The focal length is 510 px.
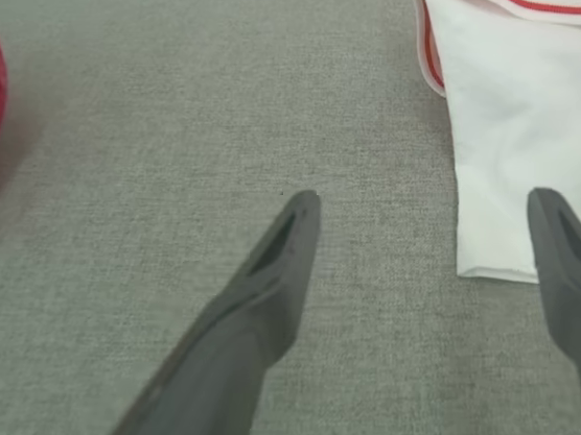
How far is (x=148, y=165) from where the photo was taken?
0.228m

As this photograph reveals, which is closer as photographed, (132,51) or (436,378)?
(436,378)

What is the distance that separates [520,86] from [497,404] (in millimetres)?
113

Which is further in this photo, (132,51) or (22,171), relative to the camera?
(132,51)

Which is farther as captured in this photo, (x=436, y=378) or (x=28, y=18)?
(x=28, y=18)

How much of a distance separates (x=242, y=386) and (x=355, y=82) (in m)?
0.199

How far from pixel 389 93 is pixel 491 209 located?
0.298 ft

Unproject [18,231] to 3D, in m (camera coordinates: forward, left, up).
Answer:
(0.213, 0.097, -0.005)

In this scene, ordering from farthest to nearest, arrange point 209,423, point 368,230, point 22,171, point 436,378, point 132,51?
point 132,51
point 22,171
point 368,230
point 436,378
point 209,423

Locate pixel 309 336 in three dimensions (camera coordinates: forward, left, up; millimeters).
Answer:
(168, -7, -38)

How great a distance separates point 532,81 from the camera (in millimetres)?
173

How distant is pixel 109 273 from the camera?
0.639 feet

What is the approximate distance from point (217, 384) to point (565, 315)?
0.179 ft

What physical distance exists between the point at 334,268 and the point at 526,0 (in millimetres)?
127

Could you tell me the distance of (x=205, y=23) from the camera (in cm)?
31.6

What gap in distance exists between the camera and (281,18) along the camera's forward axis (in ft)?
1.025

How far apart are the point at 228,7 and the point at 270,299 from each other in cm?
28.9

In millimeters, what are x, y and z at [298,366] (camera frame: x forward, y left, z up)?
(163, -3, -46)

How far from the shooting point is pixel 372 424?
14.9 cm

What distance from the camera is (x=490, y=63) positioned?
0.176 metres

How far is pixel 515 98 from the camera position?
6.88 inches

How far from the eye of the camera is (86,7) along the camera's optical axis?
352mm

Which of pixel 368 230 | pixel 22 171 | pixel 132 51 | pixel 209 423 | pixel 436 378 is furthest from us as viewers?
pixel 132 51
